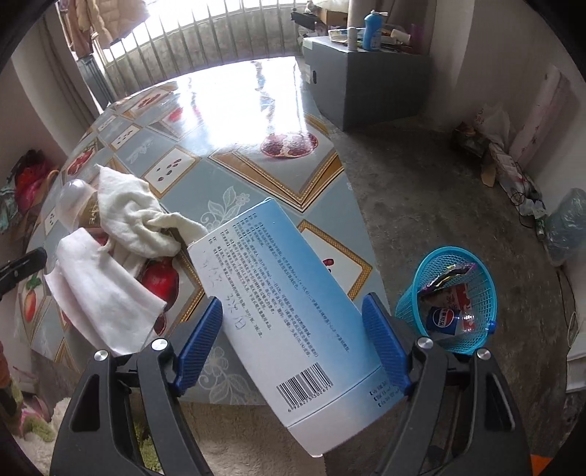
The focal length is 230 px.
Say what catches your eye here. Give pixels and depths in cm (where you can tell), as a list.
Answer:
- blue mesh basket [408,305]
- white paper napkin [99,289]: 13.9 cm
- crumpled cream cloth [135,216]: 17.5 cm
- pale blue carton [289,311]: 12.0 cm
- tabletop [256,110]: 27.3 cm

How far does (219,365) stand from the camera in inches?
5.38

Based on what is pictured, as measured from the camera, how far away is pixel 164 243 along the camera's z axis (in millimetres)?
171

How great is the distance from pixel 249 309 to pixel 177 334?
0.047 m

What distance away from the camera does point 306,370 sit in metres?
0.104

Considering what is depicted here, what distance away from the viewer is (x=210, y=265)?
13.7 centimetres

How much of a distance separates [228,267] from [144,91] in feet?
2.116

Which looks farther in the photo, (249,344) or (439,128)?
(439,128)

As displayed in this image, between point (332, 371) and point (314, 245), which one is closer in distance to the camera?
point (332, 371)

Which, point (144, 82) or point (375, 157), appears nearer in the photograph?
point (375, 157)

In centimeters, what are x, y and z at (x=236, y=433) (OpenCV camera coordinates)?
(-4.5, 15.7, 13.3)

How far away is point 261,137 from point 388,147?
33.67 inches

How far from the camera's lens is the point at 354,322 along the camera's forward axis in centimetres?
11.5

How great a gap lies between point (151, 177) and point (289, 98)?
0.222 meters

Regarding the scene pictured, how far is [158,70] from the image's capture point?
1.447 metres

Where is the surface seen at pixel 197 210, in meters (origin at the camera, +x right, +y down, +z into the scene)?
(-0.088, -0.031, 0.200)

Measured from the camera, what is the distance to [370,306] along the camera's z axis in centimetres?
10.6

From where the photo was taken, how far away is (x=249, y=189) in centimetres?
20.6
